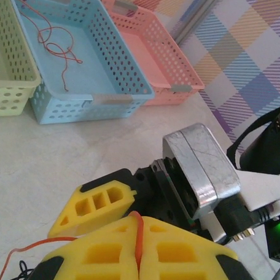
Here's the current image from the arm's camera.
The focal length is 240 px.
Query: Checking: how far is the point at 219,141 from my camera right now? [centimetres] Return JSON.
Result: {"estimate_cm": 66.5}
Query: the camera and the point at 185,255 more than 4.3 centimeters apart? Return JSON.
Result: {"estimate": true}
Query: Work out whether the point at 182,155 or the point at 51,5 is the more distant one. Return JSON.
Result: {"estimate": "point at 51,5"}
